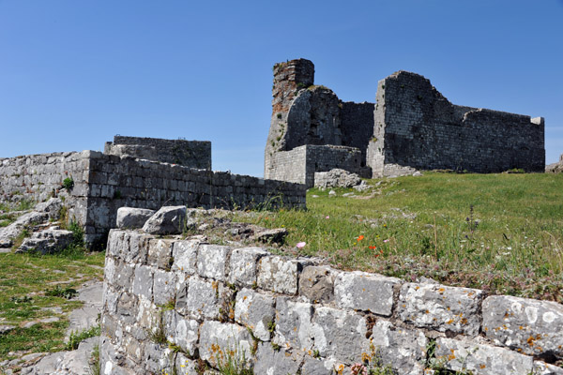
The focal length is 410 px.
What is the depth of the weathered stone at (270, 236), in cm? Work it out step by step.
Endpoints: (253, 237), (287, 235)
Real size ≈ 33.8 cm
Size in pixels = √((287 - 253)² + (237 - 235)²) = 34 px
Distance = focal length · real size / size in pixels = 410 · 33.8 / 34 = 407.6 cm
